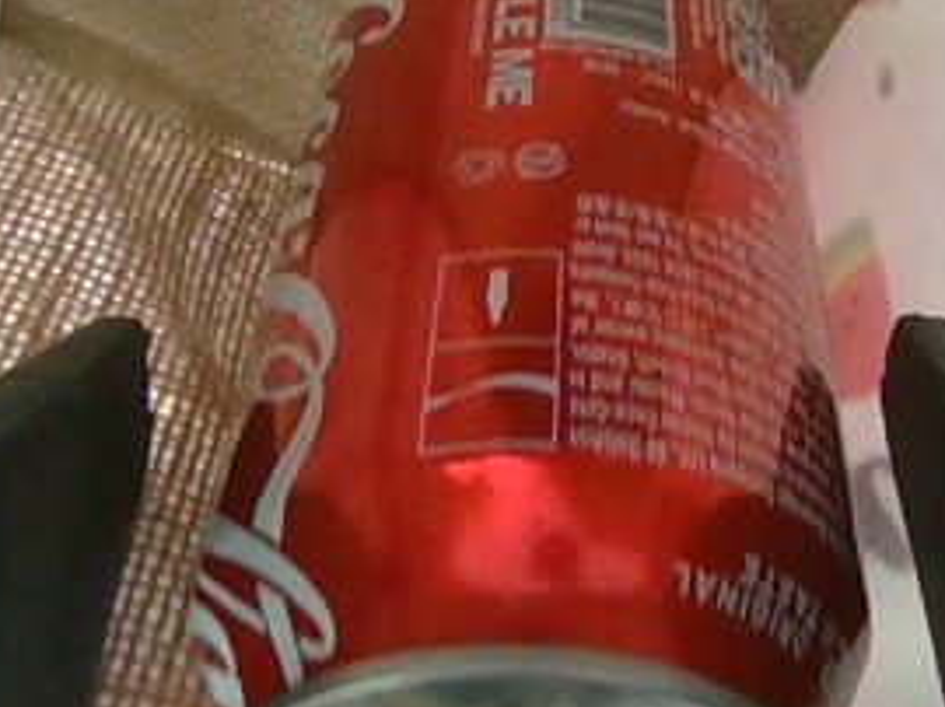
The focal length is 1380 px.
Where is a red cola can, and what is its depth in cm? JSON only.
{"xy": [526, 617], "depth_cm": 11.1}
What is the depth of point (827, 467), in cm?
13.7
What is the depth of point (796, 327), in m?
0.15
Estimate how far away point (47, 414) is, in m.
0.12
